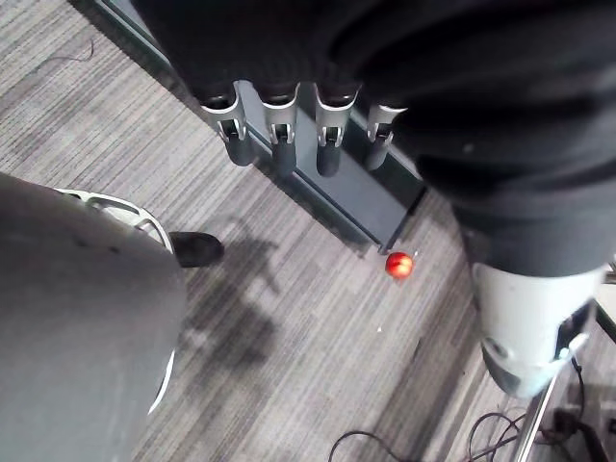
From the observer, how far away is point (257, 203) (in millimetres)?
615

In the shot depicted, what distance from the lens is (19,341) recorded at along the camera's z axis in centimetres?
8.8

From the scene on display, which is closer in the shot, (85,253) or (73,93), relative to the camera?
(85,253)

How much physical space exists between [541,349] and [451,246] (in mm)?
745

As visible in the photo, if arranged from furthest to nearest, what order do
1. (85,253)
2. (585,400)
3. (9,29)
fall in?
(585,400), (9,29), (85,253)

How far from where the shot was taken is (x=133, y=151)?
1.793 feet

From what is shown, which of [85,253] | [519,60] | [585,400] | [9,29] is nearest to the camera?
[519,60]

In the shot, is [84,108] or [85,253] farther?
[84,108]

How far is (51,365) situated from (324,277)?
1.849 feet

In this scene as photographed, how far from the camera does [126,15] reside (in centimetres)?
43.7

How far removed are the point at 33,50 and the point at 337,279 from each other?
0.711 m

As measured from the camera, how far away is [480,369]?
782 mm

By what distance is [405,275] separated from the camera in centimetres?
67.5

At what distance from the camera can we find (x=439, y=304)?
2.463ft

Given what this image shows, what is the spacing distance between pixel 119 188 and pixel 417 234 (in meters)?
0.656

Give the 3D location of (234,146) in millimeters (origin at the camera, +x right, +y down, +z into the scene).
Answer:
(-42, -48, 150)

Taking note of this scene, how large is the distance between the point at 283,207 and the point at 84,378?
21.03 inches

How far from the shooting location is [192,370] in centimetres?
55.0

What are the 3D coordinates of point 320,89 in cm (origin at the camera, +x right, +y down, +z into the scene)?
(0.2, -6.4, 12.6)

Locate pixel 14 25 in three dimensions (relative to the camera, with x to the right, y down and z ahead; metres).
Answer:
(-0.535, -0.379, 0.499)

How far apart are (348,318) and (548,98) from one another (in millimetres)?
647

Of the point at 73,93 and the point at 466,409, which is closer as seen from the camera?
the point at 73,93

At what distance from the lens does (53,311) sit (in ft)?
0.330
